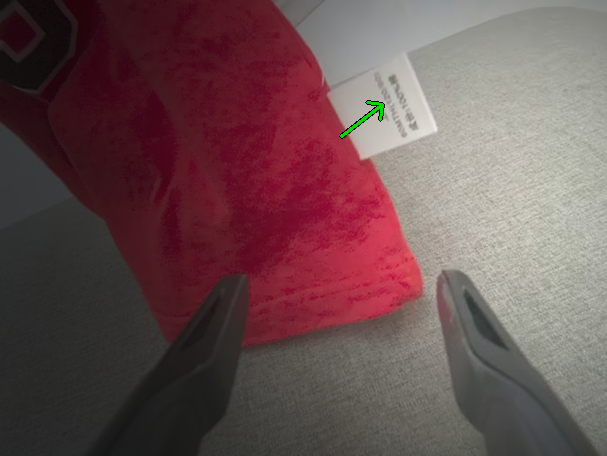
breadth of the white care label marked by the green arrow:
29 mm
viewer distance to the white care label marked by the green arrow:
152 mm
